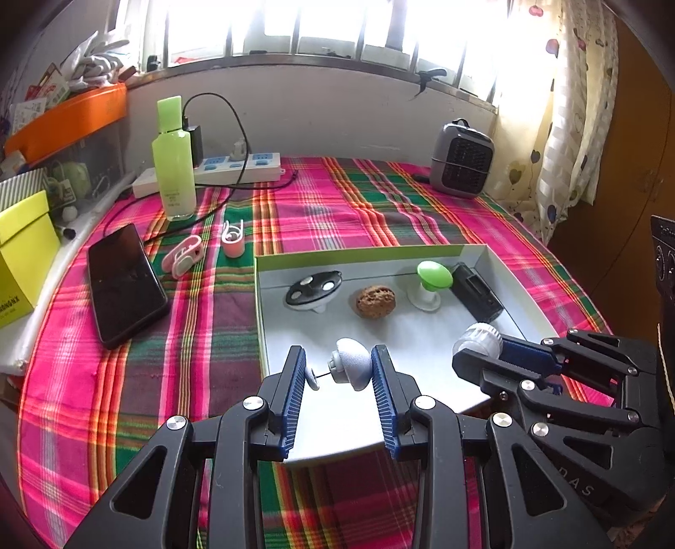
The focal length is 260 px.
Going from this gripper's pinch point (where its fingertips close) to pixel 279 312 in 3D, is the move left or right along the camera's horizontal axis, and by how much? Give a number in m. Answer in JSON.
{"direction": "left", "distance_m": 0.045}

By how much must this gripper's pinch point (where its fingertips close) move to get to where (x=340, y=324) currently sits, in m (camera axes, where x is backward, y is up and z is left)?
(-0.065, 0.006, -0.002)

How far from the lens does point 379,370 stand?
0.098m

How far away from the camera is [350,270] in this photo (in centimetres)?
22.2

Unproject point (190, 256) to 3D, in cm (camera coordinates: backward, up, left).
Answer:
(-21.0, 2.8, 13.5)

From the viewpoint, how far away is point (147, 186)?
1.005 feet

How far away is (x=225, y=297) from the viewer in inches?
7.85

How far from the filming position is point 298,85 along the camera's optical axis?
41.5 cm

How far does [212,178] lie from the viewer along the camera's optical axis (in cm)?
33.1

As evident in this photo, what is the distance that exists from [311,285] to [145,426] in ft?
0.529

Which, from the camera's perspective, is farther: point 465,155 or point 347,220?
point 465,155

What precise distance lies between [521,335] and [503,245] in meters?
0.177

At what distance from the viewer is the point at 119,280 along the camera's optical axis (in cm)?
18.2

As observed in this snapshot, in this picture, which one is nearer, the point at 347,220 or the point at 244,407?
the point at 244,407

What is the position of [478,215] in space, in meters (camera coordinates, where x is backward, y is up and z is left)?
(-0.389, 0.123, -0.242)

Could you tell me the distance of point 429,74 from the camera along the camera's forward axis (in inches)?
17.21

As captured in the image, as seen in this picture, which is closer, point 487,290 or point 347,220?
point 487,290

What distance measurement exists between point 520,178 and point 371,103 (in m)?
0.474

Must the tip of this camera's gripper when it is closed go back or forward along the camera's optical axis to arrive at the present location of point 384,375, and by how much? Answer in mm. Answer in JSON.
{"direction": "back", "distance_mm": 36}

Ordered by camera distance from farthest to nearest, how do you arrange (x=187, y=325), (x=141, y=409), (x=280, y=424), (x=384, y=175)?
1. (x=384, y=175)
2. (x=187, y=325)
3. (x=141, y=409)
4. (x=280, y=424)

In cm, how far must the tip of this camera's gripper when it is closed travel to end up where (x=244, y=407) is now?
6.4

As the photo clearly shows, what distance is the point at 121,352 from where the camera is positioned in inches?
5.79

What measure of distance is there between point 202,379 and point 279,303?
0.084 meters

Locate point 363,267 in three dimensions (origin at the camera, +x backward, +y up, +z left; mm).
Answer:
(-224, 17, -22)

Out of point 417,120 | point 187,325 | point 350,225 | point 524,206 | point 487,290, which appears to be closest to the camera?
point 187,325

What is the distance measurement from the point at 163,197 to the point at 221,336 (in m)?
0.199

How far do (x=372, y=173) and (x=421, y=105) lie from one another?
10.76 inches
